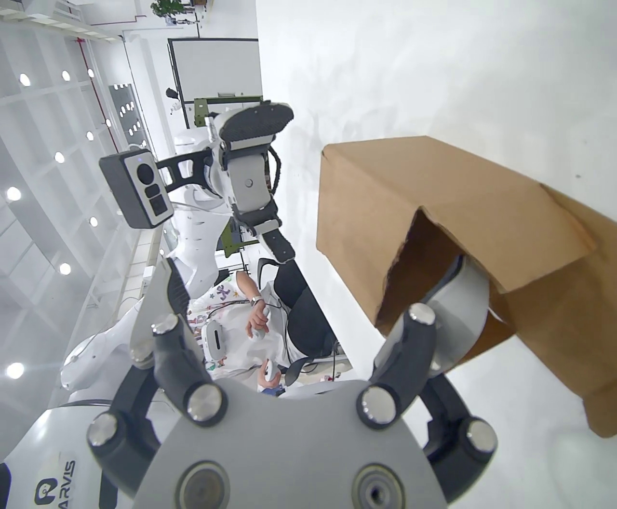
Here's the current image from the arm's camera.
closer one? the surface at (514, 277) / the surface at (194, 80)
Answer in a sentence.
For the surface at (514, 277) versus the surface at (194, 80), closer to the camera is the surface at (514, 277).

I want to know how far the surface at (64, 100) is from the camera. Answer in a sentence.
Measured from the camera, the surface at (64, 100) is 4231 millimetres away.

Pick the farther one: the surface at (403, 110) or the surface at (494, 240). Answer in a sentence.
Of the two, the surface at (403, 110) and the surface at (494, 240), the farther is the surface at (403, 110).

Which of these is closer to the viewer: the surface at (497, 454) or the surface at (355, 218)? Answer in a sentence.
Between the surface at (497, 454) and the surface at (355, 218), the lens is nearest to the surface at (355, 218).

Find the real distance, not the image one, between the surface at (194, 80) and the surface at (494, 240). Answer in a sentence.
Between the surface at (194, 80) and the surface at (494, 240), the distance is 1686 millimetres.

Let me check the distance from the surface at (514, 277) to the surface at (403, 110). Answer in a sentence.
The Euclidean distance from the surface at (514, 277) to the surface at (403, 110) measures 151 millimetres.

